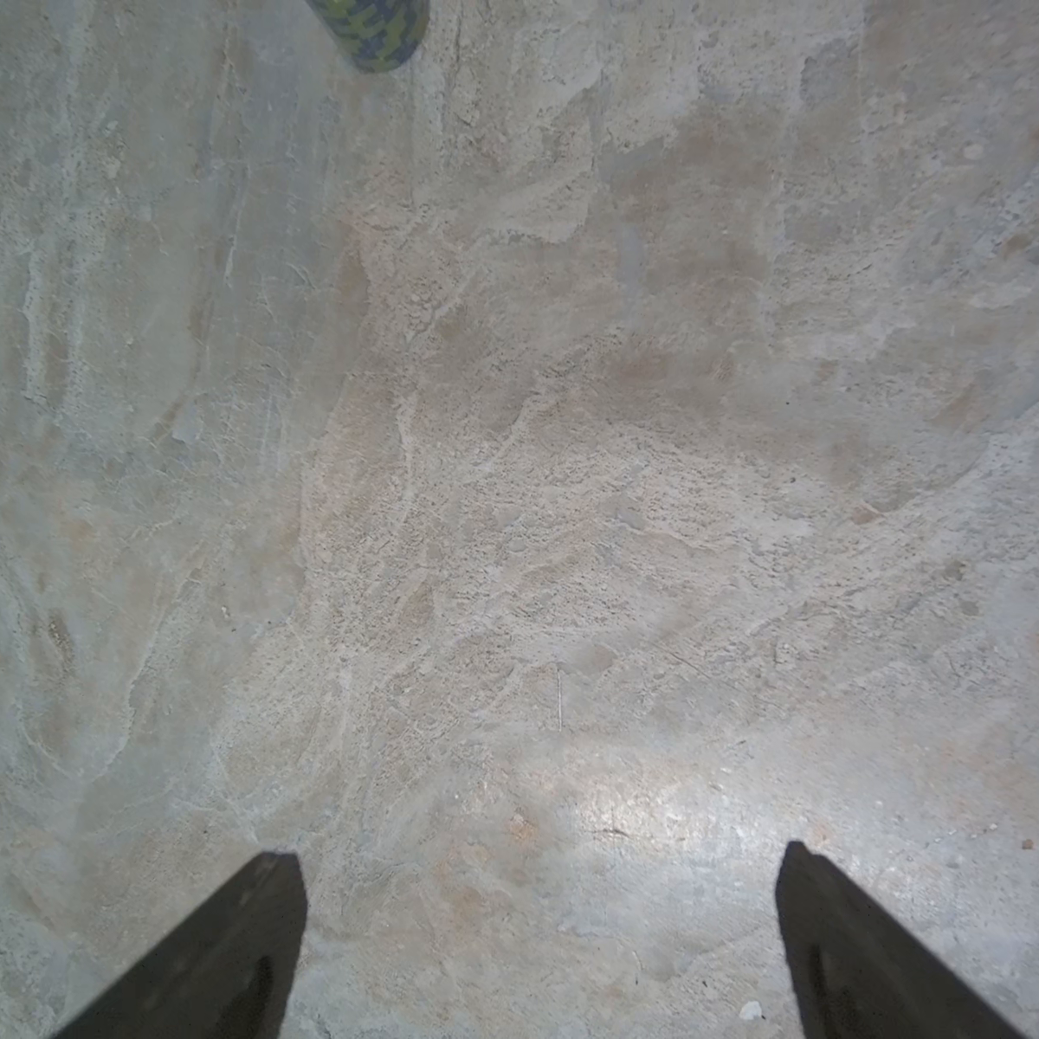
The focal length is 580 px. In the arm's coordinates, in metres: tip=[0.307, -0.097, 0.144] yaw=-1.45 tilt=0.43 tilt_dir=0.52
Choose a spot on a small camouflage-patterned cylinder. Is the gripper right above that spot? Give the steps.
Small camouflage-patterned cylinder: at (383, 48)
Where the gripper would land: (609, 652)
Gap right in the picture ≈ -0.081 m
Gap up in the picture ≈ 0.209 m
Picture right, in the arm's axes = (cos(yaw), sin(yaw)) = (cos(-1.45), sin(-1.45)) = (0.121, -0.993)
Picture up, in the arm's axes = (-sin(yaw), cos(yaw)) = (0.993, 0.121)
Move = gap right · picture right + gap up · picture up = -0.081 · (0.121, -0.993) + 0.209 · (0.993, 0.121) = (0.198, 0.106) m
Goal = tip + move = (0.307, -0.097) + (0.198, 0.106) = (0.505, 0.009) m
Distance to move = √(0.198² + 0.106²) = 0.225 m
Lined up (within 0.02 m)? 0.225 ≥ 0.02, so no
